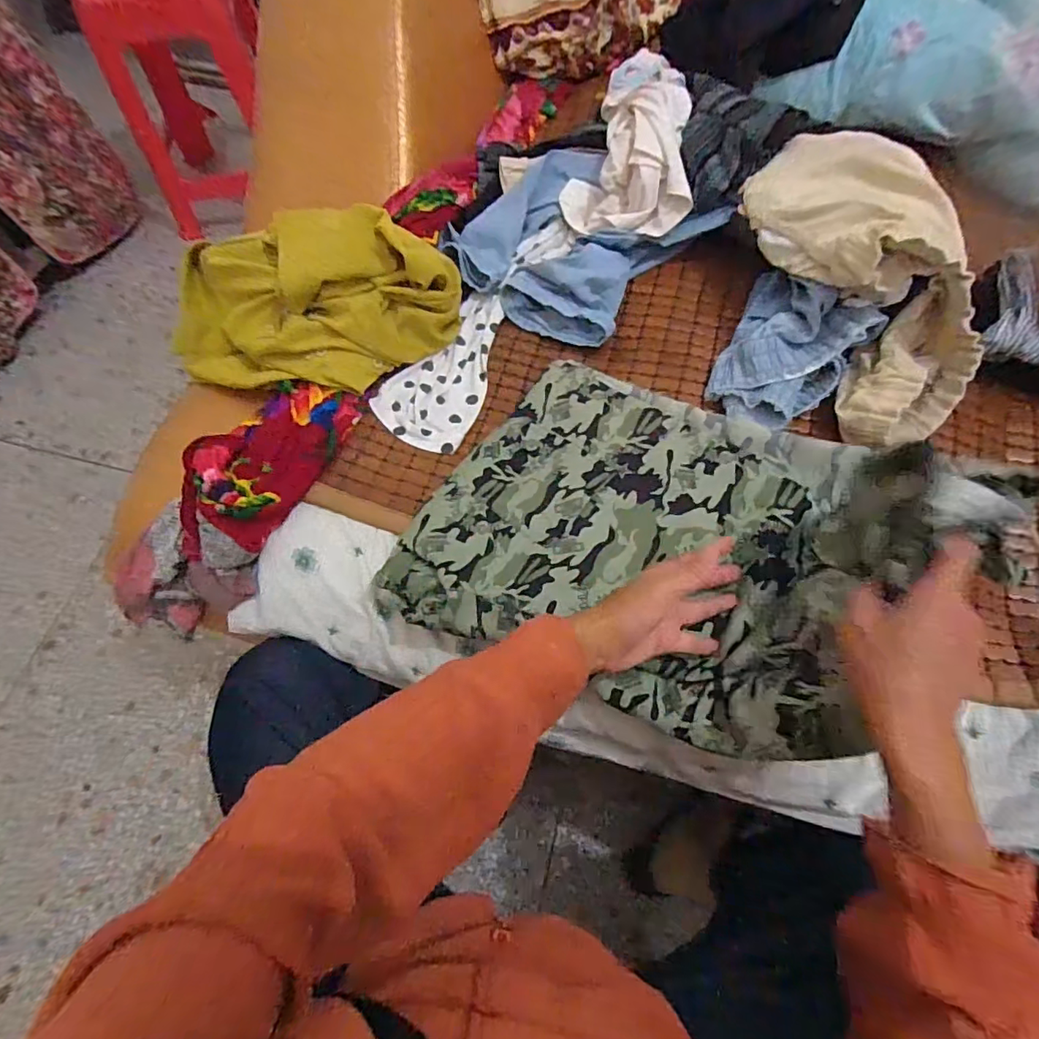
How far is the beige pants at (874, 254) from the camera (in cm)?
52.3
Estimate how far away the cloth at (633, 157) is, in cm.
68.1
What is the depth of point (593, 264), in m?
0.630
